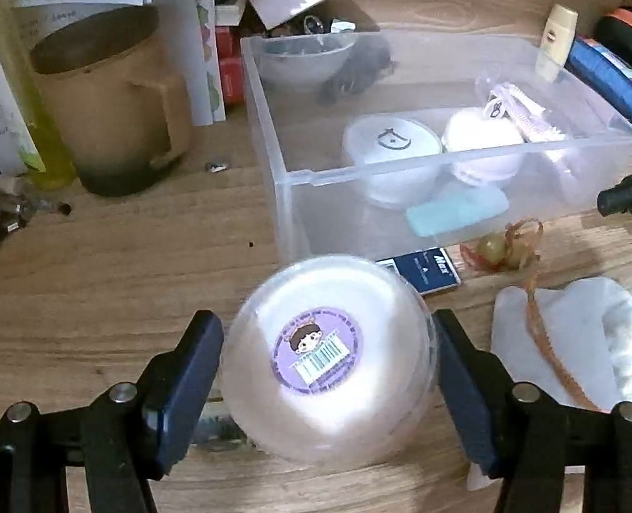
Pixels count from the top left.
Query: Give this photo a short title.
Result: Round tub between gripper jaws
Query: I'm checking: the pale round tub at pixel (329, 355) further than 23cm from the camera?
Result: No.
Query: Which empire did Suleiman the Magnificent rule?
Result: The Ottoman Empire
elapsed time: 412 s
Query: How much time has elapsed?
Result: 412 seconds
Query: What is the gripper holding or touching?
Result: A round, pale tub with a purple label is between its jaws.
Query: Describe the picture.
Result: A black two-jawed gripper is around a pale round container on a cluttered wooden surface, with a clear plastic bin and a tan mug behind it.
